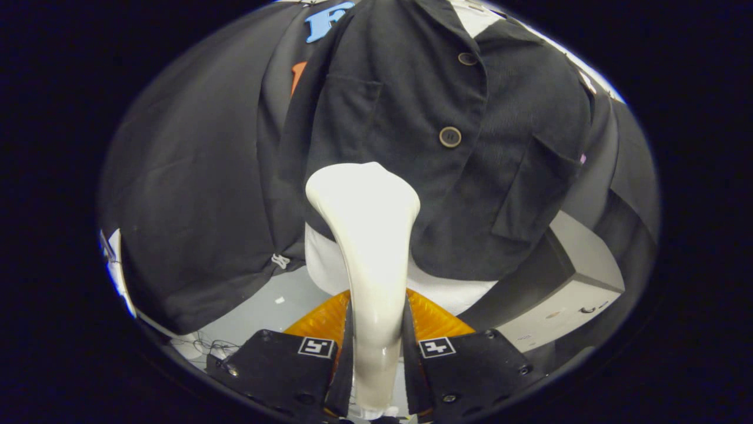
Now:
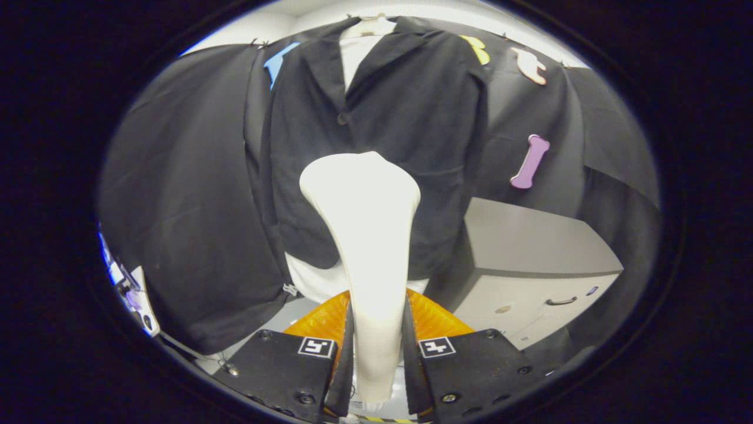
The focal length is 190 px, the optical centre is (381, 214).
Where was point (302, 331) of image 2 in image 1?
on the gripper
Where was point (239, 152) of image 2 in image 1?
[252, 99]
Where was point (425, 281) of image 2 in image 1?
[493, 281]
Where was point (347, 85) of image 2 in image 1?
[463, 28]
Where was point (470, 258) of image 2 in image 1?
[558, 259]
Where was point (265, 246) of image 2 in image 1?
[259, 208]
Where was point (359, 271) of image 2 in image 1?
moved
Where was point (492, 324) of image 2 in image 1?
[534, 330]
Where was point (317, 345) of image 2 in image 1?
on the gripper
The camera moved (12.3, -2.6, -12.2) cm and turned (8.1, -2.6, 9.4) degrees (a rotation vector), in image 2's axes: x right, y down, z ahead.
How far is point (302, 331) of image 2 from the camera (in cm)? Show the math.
Match in image 1: it moves with the camera, so can't triangulate
Estimated depth ≈ 7.3 cm
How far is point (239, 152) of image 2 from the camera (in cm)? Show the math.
Match in image 1: (252, 99)
Lens distortion: too large to triangulate
Estimated depth ≈ 66.2 cm
